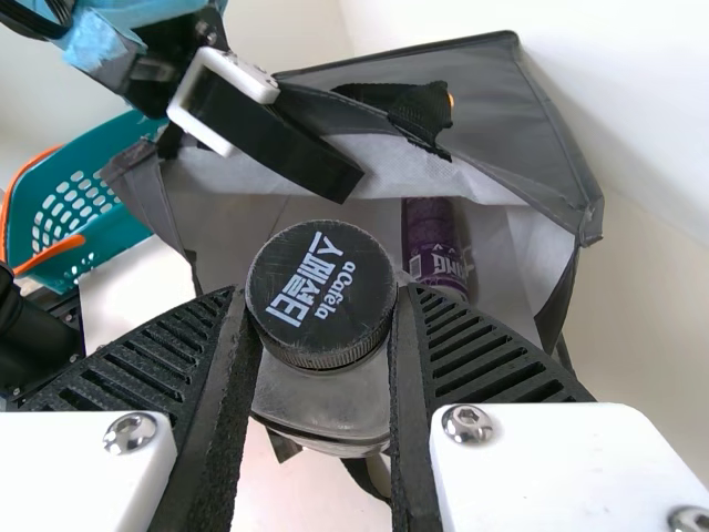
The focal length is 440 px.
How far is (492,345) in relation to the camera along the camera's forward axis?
91mm

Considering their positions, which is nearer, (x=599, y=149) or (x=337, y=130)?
(x=337, y=130)

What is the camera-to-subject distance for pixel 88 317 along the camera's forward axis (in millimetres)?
543

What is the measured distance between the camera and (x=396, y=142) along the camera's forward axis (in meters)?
0.24

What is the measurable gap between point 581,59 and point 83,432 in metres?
0.49

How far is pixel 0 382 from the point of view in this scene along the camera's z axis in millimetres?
474

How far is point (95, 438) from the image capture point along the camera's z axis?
6.1cm

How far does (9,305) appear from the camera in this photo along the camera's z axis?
0.46 m

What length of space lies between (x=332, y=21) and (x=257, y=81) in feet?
2.40

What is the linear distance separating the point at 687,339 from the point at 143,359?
16.61 inches

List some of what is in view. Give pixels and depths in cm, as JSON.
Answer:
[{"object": "teal basket", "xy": [94, 200], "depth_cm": 74.5}]

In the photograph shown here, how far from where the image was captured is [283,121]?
202mm

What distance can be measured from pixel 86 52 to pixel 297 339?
0.424ft

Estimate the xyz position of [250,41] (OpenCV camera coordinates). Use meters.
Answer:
(-0.189, -0.405, 0.781)

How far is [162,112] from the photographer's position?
0.20 metres

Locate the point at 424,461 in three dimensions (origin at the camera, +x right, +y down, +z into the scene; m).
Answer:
(0.010, 0.029, 0.065)

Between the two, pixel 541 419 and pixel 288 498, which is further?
pixel 288 498

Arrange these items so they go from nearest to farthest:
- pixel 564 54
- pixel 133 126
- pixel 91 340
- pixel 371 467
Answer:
pixel 371 467
pixel 564 54
pixel 91 340
pixel 133 126
